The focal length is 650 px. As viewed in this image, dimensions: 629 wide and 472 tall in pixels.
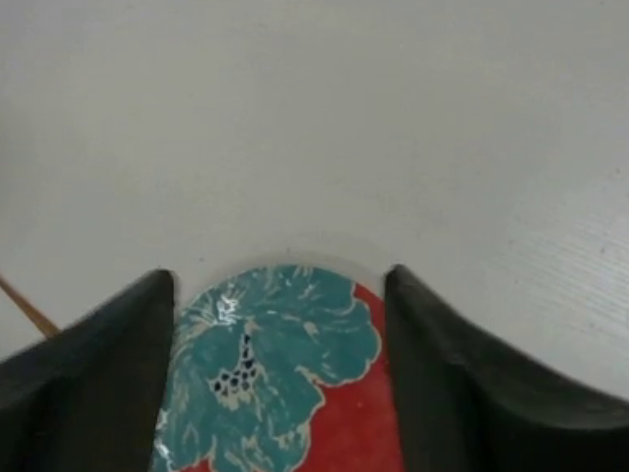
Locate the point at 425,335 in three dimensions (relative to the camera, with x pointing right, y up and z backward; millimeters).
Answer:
(17, -15, -101)

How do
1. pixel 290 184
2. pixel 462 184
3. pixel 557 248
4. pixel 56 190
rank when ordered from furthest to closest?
pixel 56 190
pixel 290 184
pixel 462 184
pixel 557 248

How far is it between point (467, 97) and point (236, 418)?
0.965 feet

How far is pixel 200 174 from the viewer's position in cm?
54.1

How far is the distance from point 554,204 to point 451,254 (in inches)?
3.15

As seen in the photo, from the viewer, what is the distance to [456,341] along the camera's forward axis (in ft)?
0.316

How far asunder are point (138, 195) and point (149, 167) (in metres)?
0.026

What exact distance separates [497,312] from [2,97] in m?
0.510

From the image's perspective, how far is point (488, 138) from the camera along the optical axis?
48.1 centimetres

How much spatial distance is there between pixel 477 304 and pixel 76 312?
0.324 metres

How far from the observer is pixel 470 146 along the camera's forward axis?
48.3 cm

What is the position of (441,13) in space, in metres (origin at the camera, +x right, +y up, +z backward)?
(0.104, 0.181, -0.519)

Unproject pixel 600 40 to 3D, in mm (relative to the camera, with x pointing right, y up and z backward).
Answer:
(214, 146, -478)

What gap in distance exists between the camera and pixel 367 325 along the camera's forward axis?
0.106 meters

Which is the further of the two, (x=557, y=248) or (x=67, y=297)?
(x=67, y=297)

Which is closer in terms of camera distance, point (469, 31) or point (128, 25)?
point (469, 31)

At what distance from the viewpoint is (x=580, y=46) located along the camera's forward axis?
0.481m

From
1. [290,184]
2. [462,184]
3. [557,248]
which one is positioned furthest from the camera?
[290,184]

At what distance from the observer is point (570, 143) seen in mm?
464

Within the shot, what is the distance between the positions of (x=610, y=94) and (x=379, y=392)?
45.4 centimetres

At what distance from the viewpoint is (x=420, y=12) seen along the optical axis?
525 millimetres

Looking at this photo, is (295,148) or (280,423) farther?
(295,148)

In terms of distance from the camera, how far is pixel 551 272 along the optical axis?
0.445 metres
